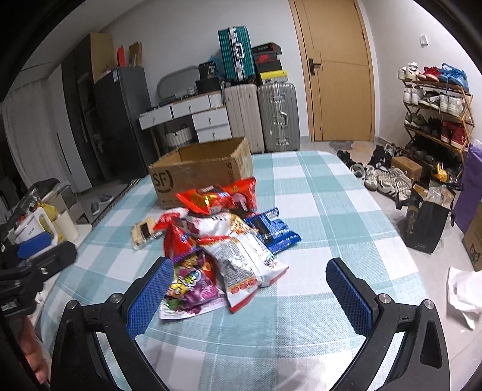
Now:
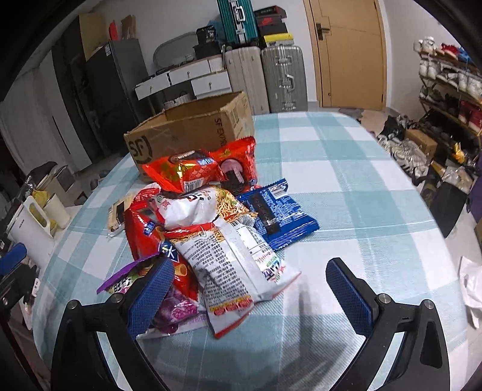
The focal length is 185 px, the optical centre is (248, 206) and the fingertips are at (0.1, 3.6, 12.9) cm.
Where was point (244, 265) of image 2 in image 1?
[252, 258]
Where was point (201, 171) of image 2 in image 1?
[220, 201]
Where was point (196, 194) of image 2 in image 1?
[217, 216]
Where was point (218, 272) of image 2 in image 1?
[236, 262]
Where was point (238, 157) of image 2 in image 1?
[244, 192]
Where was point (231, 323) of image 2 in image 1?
[243, 298]
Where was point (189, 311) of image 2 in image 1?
[213, 293]
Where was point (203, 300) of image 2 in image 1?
[222, 286]
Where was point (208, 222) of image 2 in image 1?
[225, 235]
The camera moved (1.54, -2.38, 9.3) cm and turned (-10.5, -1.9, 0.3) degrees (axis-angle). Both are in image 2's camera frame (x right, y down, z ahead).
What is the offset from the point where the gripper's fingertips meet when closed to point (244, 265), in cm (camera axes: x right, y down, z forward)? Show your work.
In image 1: (252, 258)
Lens distortion: small
With the camera's turn undone = (252, 258) rotated by (10.5, 1.9, -0.3) degrees = (258, 223)
Shift in y = 223 - 265 = -42 px
Pixels from centre = 223 - 206 = 17 px
Depth = (focal length * move down - pixels from centre * move ahead) / shift = (185 * (-2.38) - 17 * 9.3) / (-42) = (-440.3 - 158.1) / (-42) = -598.4 / (-42) = 14.2 cm
Right of the camera ~ -0.3 cm
Down from the camera ~ 4.7 cm
From the fingertips = (right, down, depth) - fingertips = (-0.3, 4.7, 14.2) - (0.1, 3.6, 12.9) = (-0.4, 1.1, 1.3) cm
If I closed now, would that point be between the fingertips? maybe
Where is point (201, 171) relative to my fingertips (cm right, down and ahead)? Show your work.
In image 1: (220, 201)
Lens distortion: small
With the camera's turn undone = (220, 201) rotated by (10.5, 1.9, -0.3) degrees = (226, 167)
Shift in x = 226 - 201 = 25 px
Pixels from centre = 226 - 248 = -22 px
Depth = (focal length * move right - pixels from centre * move ahead) / shift = (185 * 1.54 - (-22) * 9.3) / 25 = (284.9 - (-204.6)) / 25 = 489.5 / 25 = 19.6 cm
Right of the camera ~ -5.2 cm
Down from the camera ~ -3.8 cm
From the fingertips = (right, down, depth) - fingertips = (-5.2, -3.8, 19.6) - (0.1, 3.6, 12.9) = (-5.3, -7.4, 6.7) cm
If I closed now, would that point be between the fingertips? no
